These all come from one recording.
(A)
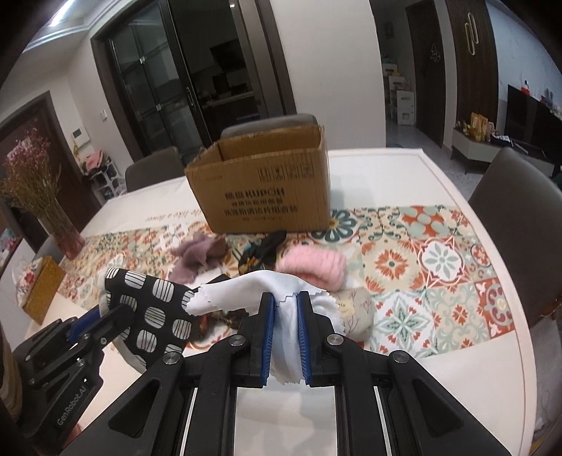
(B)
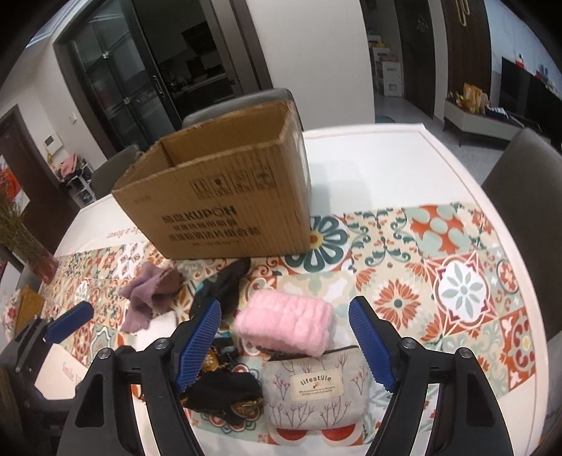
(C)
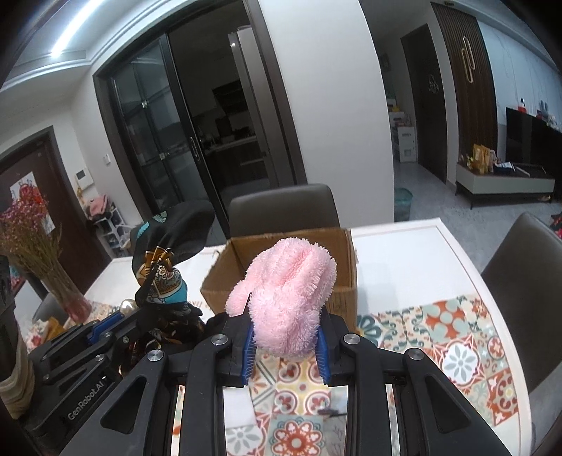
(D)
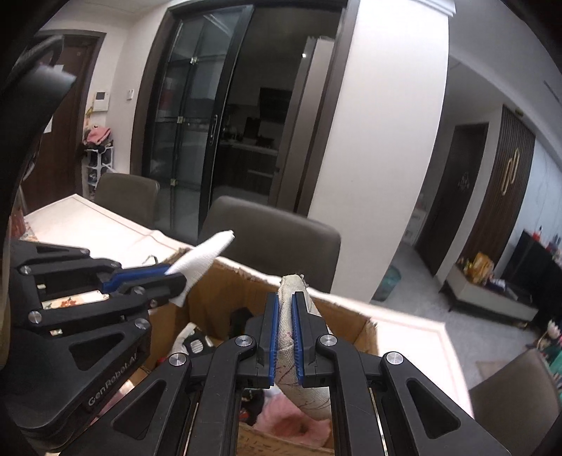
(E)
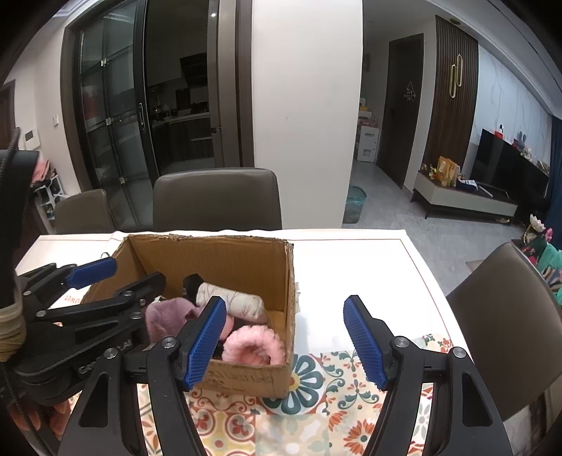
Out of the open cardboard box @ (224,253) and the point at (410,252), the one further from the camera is the point at (410,252).
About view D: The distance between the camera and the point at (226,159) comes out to 320.0 centimetres.
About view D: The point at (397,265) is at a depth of 233.7 centimetres.
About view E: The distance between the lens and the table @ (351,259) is 43.4 centimetres.
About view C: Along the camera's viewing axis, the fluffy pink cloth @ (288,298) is 8.6 centimetres out.
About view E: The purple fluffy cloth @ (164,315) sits 20.1 centimetres from the camera.
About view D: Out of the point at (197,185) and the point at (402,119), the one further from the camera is the point at (197,185).
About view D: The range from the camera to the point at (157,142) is 144.7 centimetres.
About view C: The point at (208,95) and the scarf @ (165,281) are 380.9 centimetres apart.
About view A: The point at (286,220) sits 36.6 centimetres from the camera.
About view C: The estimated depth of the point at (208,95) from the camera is 280.8 centimetres.
